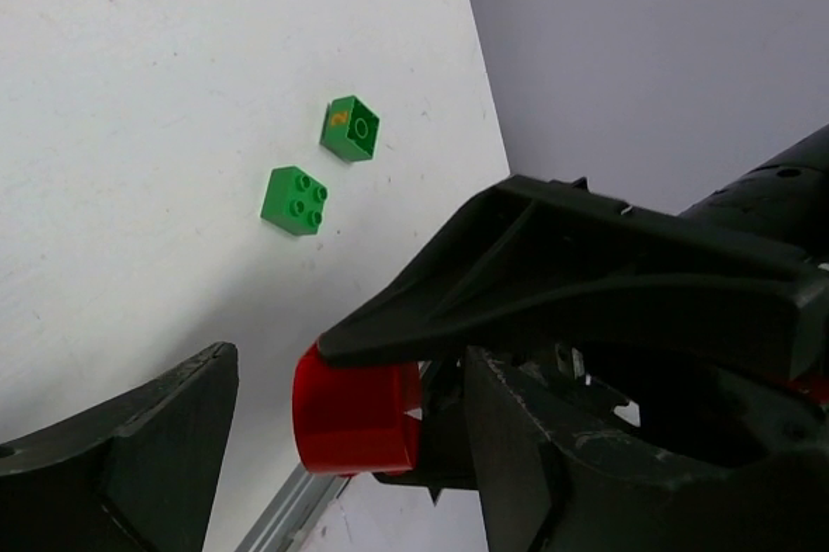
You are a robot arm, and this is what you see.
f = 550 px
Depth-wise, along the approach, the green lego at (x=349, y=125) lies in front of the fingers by 24 centimetres.
